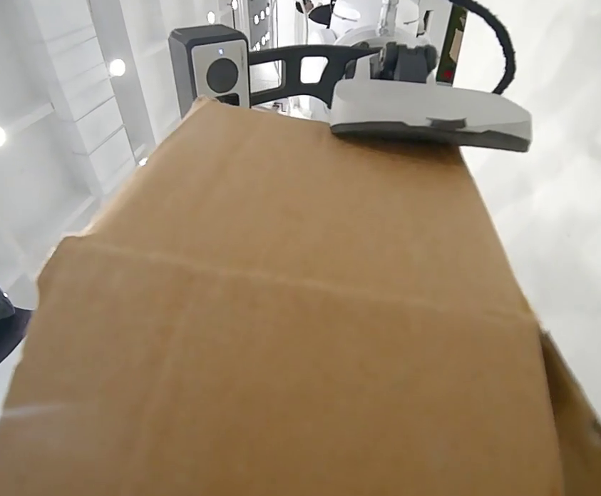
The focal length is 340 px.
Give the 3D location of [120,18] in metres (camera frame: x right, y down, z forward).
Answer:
(-1.898, -2.370, 3.150)

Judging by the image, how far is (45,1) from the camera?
2.596m

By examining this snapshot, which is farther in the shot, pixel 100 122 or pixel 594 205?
pixel 100 122

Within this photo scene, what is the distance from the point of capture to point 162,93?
13.197 ft

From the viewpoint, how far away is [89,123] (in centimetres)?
346.3

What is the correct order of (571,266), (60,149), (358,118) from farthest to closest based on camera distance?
(60,149) > (571,266) > (358,118)

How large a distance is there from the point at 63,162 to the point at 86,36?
136.2 centimetres

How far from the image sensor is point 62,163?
142.11 inches

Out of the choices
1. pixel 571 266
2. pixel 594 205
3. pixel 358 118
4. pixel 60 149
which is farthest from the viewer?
pixel 60 149

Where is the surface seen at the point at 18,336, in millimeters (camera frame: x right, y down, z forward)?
(-366, 116, 462)

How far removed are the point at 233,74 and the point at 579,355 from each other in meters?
0.335

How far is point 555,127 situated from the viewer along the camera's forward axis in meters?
0.282

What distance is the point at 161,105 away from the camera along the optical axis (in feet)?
13.321

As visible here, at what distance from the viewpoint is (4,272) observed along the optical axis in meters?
3.414

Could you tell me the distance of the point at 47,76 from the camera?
117.86 inches

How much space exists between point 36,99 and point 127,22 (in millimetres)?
1236

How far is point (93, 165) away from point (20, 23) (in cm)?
148.9

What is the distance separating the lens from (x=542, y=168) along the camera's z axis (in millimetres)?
306

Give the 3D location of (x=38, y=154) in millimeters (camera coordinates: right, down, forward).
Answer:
(-2672, -931, 3338)

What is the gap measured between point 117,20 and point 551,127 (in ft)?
13.977

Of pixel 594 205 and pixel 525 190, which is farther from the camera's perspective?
pixel 525 190

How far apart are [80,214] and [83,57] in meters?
1.759

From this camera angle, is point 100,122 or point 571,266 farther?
point 100,122
